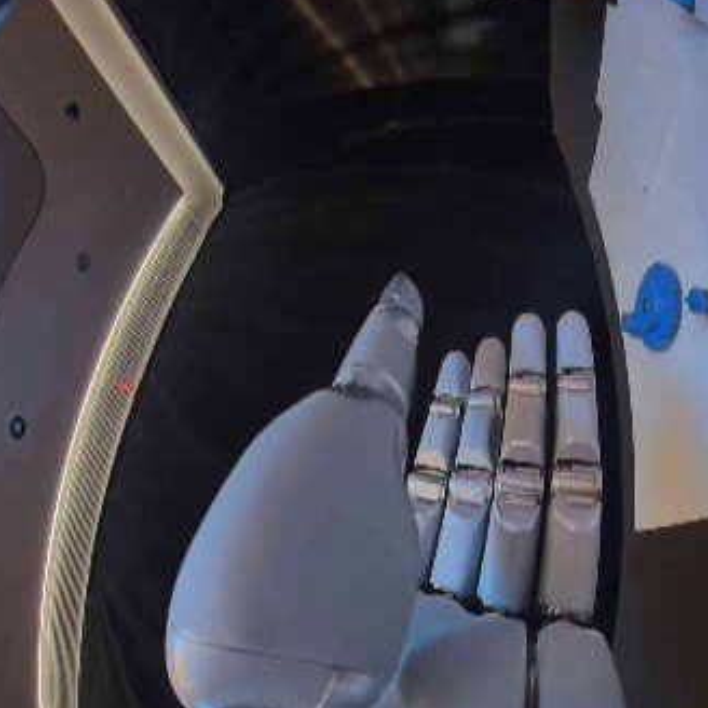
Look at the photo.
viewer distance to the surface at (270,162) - 1.6m
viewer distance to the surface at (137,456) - 1.0m
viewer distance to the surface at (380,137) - 1.3m
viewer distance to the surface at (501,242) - 0.8m
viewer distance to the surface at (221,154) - 1.6m
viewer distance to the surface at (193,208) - 1.6m
